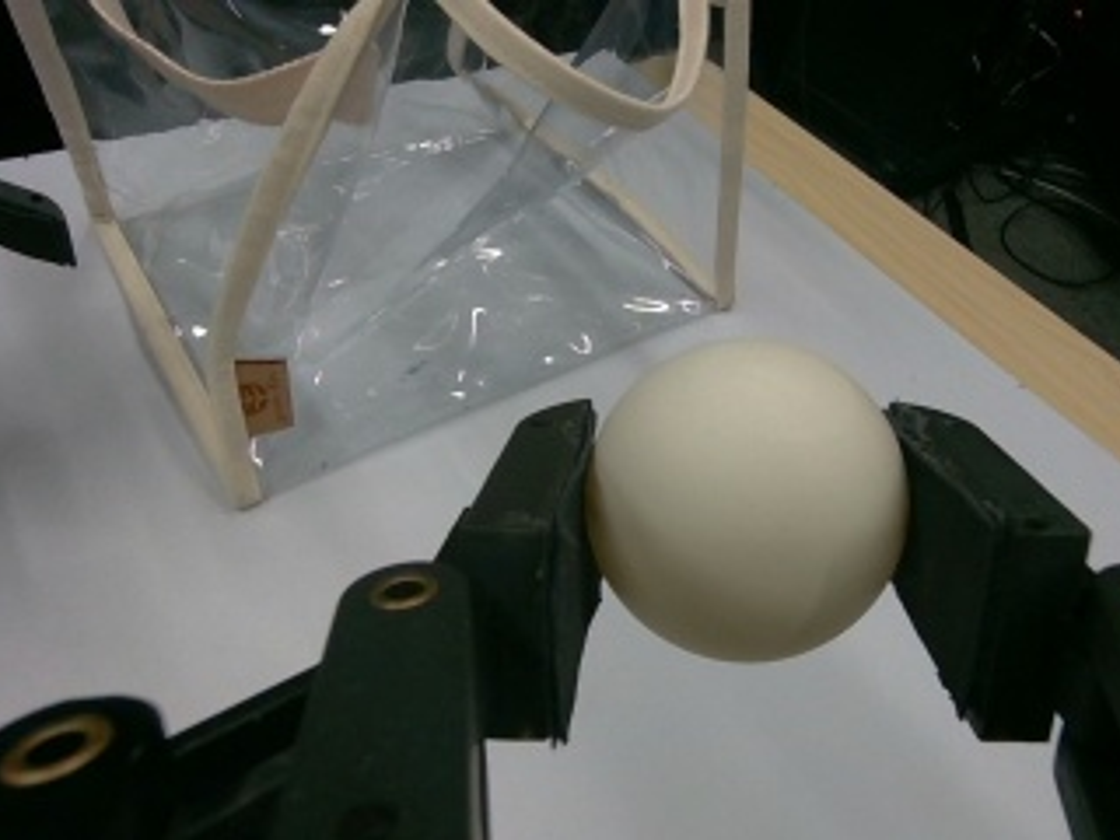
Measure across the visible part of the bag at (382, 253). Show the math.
Physical size ≈ 30.7 cm
Edges: (106, 253), (733, 253)
Size in the image = 733 - 106 = 627 px
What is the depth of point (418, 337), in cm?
36.2
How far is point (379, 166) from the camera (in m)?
0.446
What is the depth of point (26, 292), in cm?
34.9
